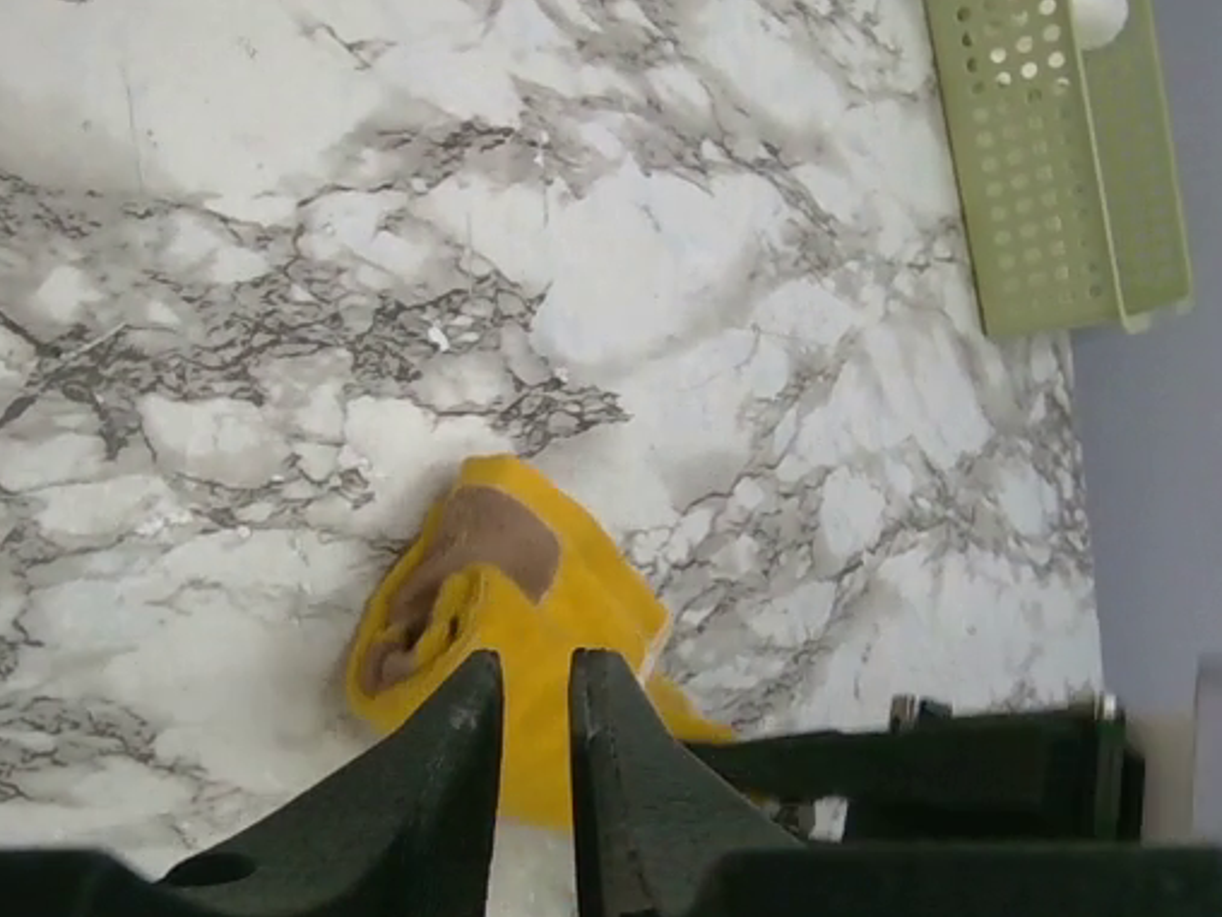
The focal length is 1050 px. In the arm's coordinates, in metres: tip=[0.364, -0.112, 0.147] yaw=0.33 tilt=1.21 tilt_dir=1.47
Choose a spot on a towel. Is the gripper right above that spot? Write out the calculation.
Towel: pixel (515, 586)
Going straight down, the gripper lands at: (109, 679)
Gap right in the image ≈ 0.090 m
Gap up in the image ≈ 0.024 m
Image right, in the arm's axes = (cos(yaw), sin(yaw)) = (cos(0.33), sin(0.33)) = (0.946, 0.324)
Image up, in the arm's axes = (-sin(yaw), cos(yaw)) = (-0.324, 0.946)
Move = gap right * image right + gap up * image up = 0.090 * (0.946, 0.324) + 0.024 * (-0.324, 0.946) = (0.077, 0.052) m
Target = tip + move = (0.364, -0.112) + (0.077, 0.052) = (0.441, -0.060) m
Distance to move = sqrt(0.077^2 + 0.052^2) = 0.093 m
Lined up (within 0.02 m)? 0.093 >= 0.02, so no
